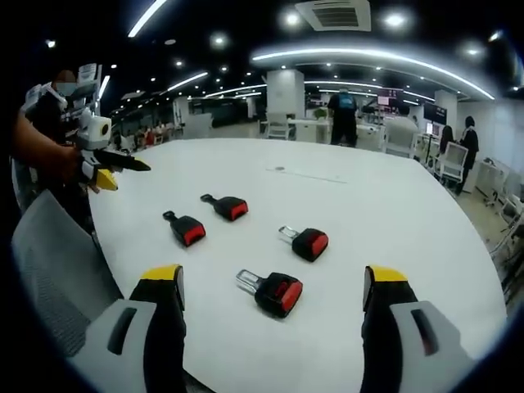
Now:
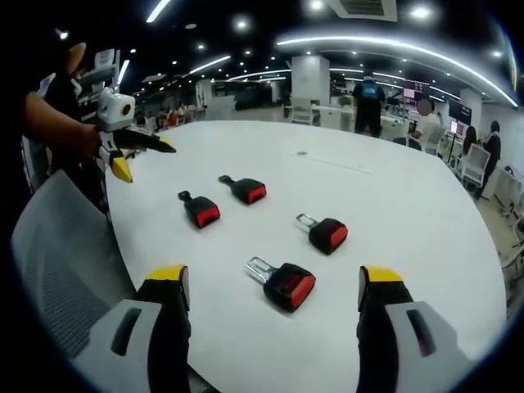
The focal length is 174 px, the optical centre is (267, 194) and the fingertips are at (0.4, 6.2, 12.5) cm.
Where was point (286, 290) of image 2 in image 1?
[277, 296]
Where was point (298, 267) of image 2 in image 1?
[285, 275]
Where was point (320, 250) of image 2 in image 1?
[304, 259]
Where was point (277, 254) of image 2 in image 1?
[263, 264]
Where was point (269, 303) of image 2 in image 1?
[261, 310]
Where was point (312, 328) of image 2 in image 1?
[304, 332]
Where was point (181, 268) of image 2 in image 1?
[176, 268]
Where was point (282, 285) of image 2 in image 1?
[272, 292]
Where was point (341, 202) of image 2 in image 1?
[320, 211]
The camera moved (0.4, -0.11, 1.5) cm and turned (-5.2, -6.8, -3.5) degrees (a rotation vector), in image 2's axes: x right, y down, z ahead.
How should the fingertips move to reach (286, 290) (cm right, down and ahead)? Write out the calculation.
Match in image 1: (277, 296)
Lens distortion: too large to triangulate
Estimated depth ≈ 16.4 cm
Right of the camera ≈ 2.0 cm
Down from the camera ≈ 10.3 cm
From the fingertips = (right, down, depth) - fingertips = (2.0, 10.3, 16.4) - (0.4, 6.2, 12.5) = (1.6, 4.1, 3.9) cm
Between the fingers? no
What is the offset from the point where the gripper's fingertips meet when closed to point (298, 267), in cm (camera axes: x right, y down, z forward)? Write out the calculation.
Match in image 1: (285, 275)
Lens distortion: small
Without the rotation = (285, 275) rotated by (5.2, 6.8, 3.5) degrees = (301, 259)
Parallax in y = 259 - 267 = -8 px, too small to triangulate
Estimated depth ≈ 19.3 cm
Right of the camera ≈ 3.7 cm
Down from the camera ≈ 8.8 cm
From the fingertips = (right, down, depth) - fingertips = (3.7, 8.8, 19.3) - (0.4, 6.2, 12.5) = (3.3, 2.6, 6.8) cm
Between the fingers? no
